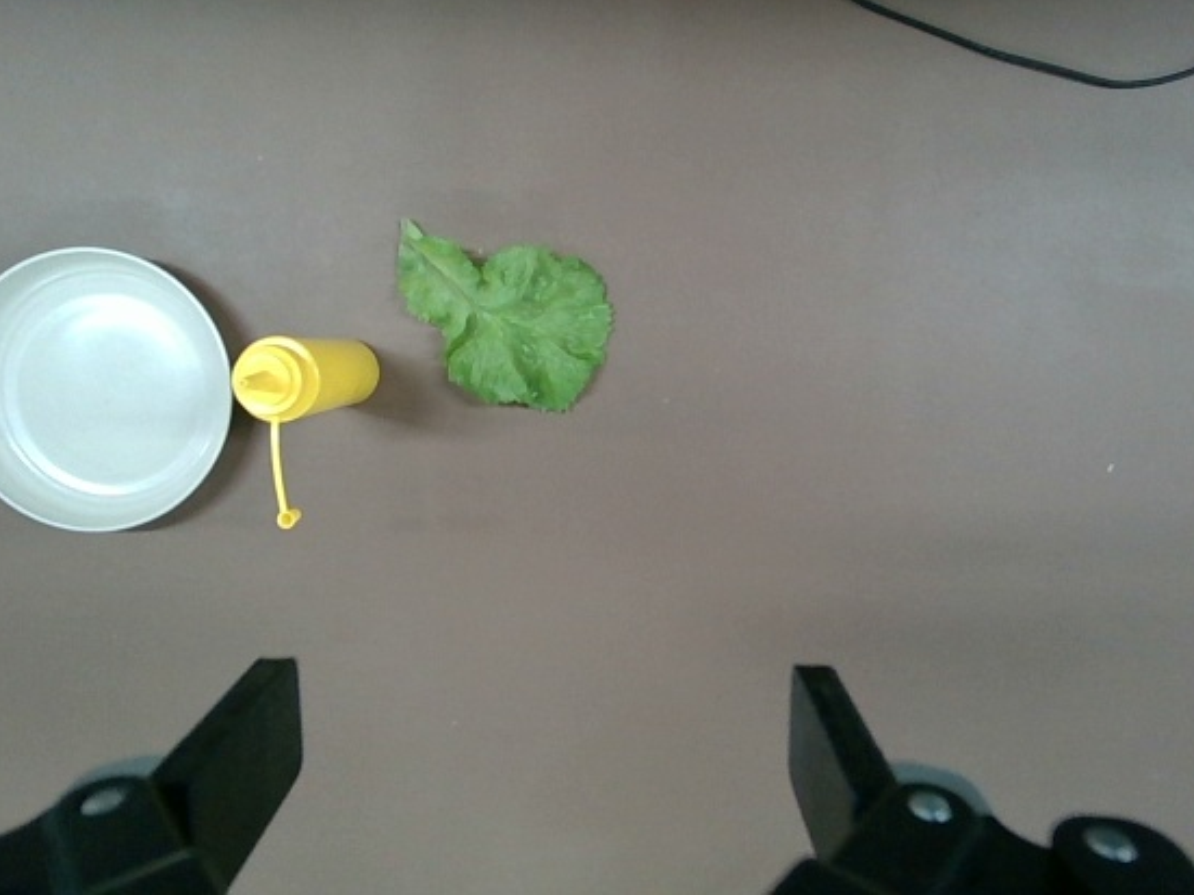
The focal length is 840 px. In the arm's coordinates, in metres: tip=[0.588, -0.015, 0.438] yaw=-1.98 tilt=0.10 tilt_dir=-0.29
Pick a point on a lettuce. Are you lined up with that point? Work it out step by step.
Lettuce: at (518, 321)
Spot straight below the gripper: (595, 451)
Error right in the picture ≈ -0.051 m
Error up in the picture ≈ 0.093 m
Picture right, in the arm's axes = (cos(yaw), sin(yaw)) = (cos(-1.98), sin(-1.98)) = (-0.398, -0.917)
Picture up, in the arm's axes = (-sin(yaw), cos(yaw)) = (0.917, -0.398)
Move = error right · picture right + error up · picture up = -0.051 · (-0.398, -0.917) + 0.093 · (0.917, -0.398) = (0.106, 0.010) m
New position = tip + move = (0.588, -0.015) + (0.106, 0.010) = (0.694, -0.005) m
Distance to move = √(0.106² + 0.010²) = 0.106 m
Lined up (within 0.02 m)? 0.106 ≥ 0.02, so no
